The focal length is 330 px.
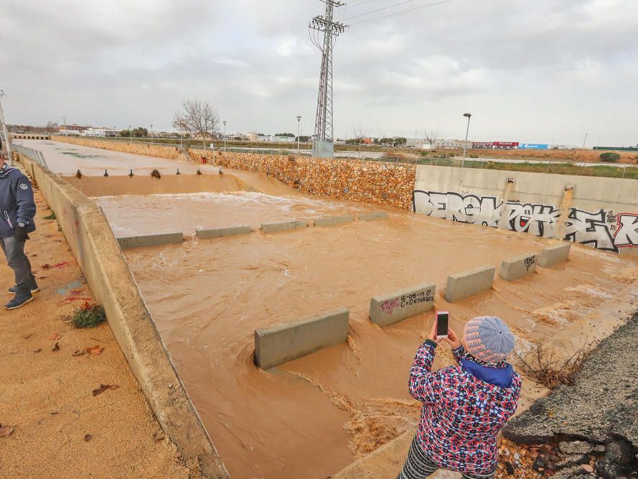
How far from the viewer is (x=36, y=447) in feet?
8.26

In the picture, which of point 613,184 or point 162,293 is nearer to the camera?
point 162,293

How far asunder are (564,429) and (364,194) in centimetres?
2070

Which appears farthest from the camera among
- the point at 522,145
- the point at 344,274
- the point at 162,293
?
the point at 522,145

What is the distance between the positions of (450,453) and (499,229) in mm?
17676

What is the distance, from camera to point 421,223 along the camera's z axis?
61.3 feet

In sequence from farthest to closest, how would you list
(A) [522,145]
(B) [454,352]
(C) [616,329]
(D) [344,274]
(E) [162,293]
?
(A) [522,145], (D) [344,274], (E) [162,293], (C) [616,329], (B) [454,352]

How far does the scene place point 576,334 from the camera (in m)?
6.07

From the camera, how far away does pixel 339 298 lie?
873 cm

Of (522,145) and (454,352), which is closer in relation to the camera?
(454,352)

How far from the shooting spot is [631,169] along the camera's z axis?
15199mm

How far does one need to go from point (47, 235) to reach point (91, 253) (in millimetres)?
4923

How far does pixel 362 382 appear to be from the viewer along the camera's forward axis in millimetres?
5708

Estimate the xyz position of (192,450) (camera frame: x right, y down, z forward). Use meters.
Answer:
(-0.96, 1.60, 2.51)

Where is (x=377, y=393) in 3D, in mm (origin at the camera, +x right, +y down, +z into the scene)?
(955, 2501, 5442)

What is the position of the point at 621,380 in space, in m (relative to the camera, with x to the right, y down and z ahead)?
(3.87, 1.81, 4.34)

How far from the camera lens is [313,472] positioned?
13.0 ft

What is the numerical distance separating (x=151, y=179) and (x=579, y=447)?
26920 millimetres

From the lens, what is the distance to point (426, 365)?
7.60 ft

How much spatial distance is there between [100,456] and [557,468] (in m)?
4.07

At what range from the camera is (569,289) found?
10.4m

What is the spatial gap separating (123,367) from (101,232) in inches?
72.9

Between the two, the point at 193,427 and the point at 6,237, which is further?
the point at 6,237
